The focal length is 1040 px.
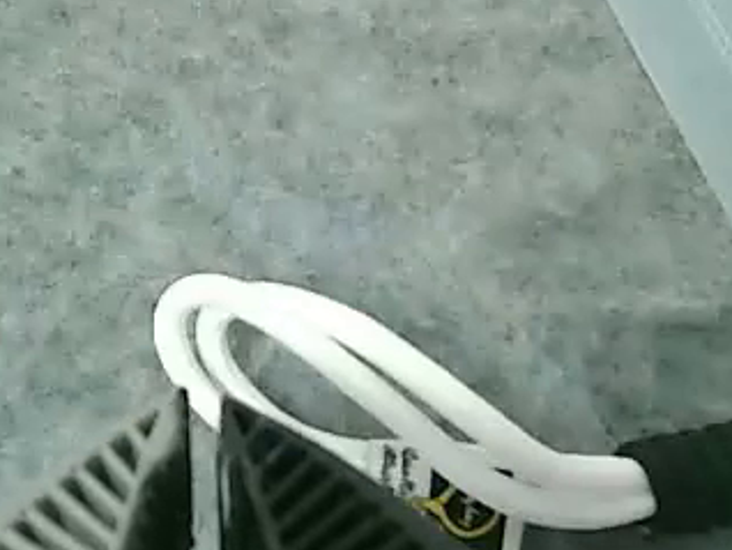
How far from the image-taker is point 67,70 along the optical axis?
0.245 meters

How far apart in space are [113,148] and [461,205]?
80mm

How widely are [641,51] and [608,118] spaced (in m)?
0.021

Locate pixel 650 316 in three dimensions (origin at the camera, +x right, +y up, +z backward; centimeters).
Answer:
(5.6, -0.8, -20.8)

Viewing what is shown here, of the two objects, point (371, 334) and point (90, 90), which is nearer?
point (371, 334)

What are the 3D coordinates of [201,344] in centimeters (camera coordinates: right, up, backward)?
(-3.2, -1.3, -19.7)

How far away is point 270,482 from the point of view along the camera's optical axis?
0.114m

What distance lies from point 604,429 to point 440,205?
0.186ft

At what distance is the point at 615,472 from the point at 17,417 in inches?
4.50

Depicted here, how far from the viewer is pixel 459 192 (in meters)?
0.222

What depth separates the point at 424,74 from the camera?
238 millimetres

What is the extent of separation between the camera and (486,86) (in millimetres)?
235

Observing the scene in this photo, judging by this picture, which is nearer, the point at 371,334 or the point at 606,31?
the point at 371,334

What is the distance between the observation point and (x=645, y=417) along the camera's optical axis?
0.200 meters

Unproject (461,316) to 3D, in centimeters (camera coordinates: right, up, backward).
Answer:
(1.9, -0.8, -20.9)

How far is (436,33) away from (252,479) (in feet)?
0.508

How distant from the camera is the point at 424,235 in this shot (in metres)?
0.217

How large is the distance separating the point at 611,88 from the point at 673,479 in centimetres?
9.3

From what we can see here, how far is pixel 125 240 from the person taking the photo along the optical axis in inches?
8.70

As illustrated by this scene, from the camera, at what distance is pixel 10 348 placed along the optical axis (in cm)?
21.0
